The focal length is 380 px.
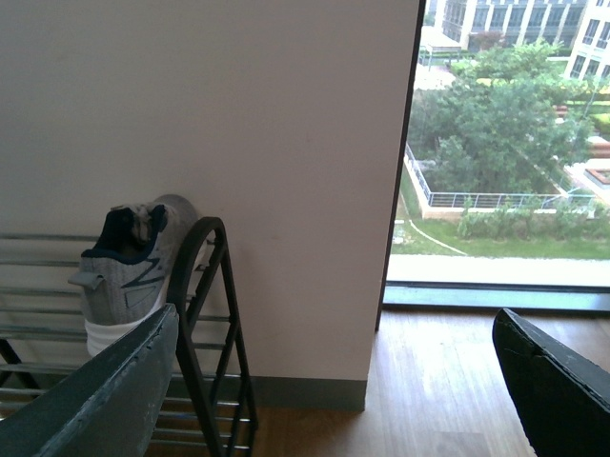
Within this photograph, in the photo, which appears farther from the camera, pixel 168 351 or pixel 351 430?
pixel 351 430

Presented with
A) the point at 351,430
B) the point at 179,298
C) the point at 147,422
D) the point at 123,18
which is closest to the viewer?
the point at 147,422

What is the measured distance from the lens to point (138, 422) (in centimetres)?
8.1

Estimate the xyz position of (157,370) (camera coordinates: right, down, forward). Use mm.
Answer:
(-34, 32, 87)

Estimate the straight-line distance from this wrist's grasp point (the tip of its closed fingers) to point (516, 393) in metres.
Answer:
0.046

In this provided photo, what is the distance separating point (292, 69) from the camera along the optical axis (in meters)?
0.462

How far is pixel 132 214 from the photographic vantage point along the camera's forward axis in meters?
0.427

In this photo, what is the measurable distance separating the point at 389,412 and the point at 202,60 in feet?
2.766

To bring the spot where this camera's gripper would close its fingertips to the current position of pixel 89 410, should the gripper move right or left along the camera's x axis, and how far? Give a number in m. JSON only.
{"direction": "left", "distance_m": 0.045}

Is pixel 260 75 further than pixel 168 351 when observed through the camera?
Yes

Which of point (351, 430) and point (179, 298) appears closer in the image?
point (179, 298)

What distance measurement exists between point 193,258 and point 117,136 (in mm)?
246

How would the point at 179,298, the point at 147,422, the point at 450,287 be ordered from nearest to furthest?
the point at 147,422 < the point at 179,298 < the point at 450,287

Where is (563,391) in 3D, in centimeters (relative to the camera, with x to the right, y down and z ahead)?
(5.2, 3.2, 7.5)

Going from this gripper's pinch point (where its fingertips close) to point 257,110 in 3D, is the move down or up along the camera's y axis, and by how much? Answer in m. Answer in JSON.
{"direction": "up", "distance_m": 0.181}

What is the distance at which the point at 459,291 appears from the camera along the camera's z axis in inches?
48.45

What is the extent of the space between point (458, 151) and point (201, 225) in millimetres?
737

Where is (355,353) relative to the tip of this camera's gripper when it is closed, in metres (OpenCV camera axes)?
(0.088, 0.211, 0.632)

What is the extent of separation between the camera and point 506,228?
3.578 ft

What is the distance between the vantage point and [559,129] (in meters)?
0.910

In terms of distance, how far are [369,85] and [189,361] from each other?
0.379m

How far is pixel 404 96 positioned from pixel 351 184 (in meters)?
0.134

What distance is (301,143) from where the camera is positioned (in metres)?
0.510

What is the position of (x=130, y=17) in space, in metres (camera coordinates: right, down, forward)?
(-0.205, -0.252, 0.439)

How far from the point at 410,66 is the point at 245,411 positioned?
75.2cm

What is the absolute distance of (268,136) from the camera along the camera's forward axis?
506mm

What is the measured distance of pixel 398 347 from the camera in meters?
1.067
